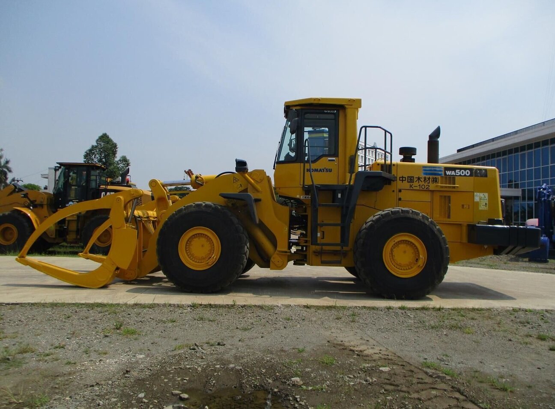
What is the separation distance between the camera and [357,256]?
704cm

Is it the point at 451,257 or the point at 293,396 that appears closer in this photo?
the point at 293,396

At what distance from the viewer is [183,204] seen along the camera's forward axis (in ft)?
25.6

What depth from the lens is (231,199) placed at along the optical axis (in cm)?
771

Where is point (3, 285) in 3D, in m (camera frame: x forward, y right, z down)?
(7.42, -4.56, 1.35)

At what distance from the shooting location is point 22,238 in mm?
13711

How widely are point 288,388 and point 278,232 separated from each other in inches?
162

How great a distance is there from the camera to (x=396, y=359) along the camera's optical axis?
432cm

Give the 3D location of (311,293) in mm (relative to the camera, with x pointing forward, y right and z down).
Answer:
(7508, 574, 1497)

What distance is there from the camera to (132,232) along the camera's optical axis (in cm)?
726

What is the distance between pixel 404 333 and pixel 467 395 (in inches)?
69.4

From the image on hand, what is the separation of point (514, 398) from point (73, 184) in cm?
1487

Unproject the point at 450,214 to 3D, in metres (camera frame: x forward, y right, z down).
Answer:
(7.84, 3.04, 0.18)

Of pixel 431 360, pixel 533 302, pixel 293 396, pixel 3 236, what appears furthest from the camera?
pixel 3 236

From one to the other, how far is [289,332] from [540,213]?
17.6 meters

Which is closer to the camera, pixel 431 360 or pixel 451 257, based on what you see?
pixel 431 360

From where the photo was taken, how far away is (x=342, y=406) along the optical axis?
10.8ft

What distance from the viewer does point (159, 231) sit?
743 centimetres

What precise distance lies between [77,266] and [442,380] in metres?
9.01

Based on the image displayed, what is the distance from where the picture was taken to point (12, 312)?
5.56 metres

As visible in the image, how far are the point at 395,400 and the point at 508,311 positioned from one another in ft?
12.8

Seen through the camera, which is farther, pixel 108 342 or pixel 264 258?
pixel 264 258

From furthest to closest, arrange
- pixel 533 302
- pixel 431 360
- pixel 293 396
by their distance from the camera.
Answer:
pixel 533 302
pixel 431 360
pixel 293 396
